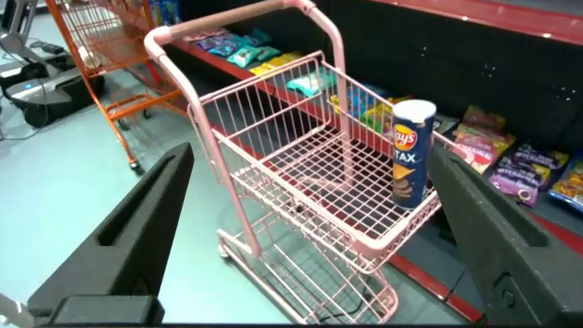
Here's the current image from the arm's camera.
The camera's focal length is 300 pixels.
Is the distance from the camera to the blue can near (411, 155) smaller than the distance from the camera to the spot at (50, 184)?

yes

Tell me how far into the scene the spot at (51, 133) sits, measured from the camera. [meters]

It's roughly 1.927 meters from the lens.

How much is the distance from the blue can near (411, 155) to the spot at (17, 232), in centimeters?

~175.4 centimeters

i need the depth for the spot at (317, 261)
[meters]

I'd estimate 1.153 meters.

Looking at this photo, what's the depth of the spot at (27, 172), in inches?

I'd say 66.4 inches.

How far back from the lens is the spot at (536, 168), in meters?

0.793 meters or so.

